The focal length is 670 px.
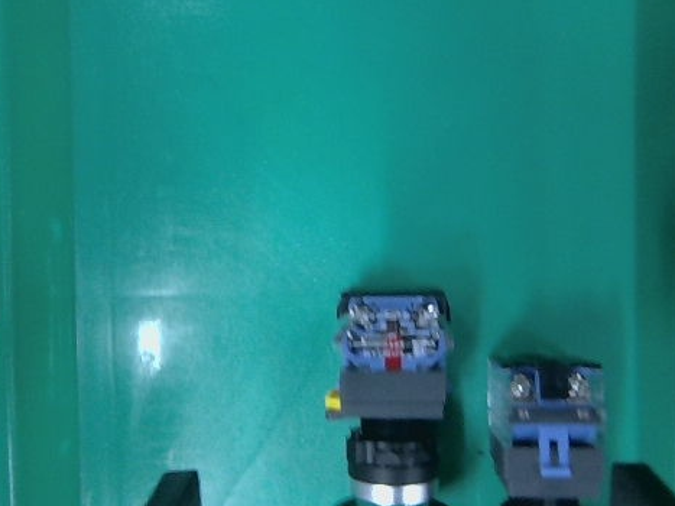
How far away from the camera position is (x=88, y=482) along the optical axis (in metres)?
0.24

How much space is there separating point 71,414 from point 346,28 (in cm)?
16.6

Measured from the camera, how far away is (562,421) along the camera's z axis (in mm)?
190

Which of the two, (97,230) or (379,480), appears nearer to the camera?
(379,480)

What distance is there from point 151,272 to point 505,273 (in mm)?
123

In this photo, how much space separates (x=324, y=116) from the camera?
0.757ft

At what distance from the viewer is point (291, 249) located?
0.769 ft

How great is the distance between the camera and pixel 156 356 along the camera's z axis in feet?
0.79

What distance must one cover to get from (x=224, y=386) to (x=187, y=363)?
0.051ft

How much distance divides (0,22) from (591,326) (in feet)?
0.72

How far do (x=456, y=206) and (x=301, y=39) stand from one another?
0.08 m

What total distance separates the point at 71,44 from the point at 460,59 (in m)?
0.14

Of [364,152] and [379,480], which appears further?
[364,152]

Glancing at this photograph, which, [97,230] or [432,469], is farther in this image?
[97,230]

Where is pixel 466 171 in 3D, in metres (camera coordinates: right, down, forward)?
(0.044, -0.028, 0.228)

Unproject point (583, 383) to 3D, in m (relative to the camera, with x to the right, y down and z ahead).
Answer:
(0.071, 0.038, 0.193)

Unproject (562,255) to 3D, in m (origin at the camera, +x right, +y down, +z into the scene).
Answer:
(0.076, 0.001, 0.226)

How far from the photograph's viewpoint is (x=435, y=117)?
227 millimetres

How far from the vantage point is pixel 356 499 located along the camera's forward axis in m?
0.23

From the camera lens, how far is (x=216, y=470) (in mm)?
241

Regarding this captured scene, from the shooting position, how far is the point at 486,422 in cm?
23.2
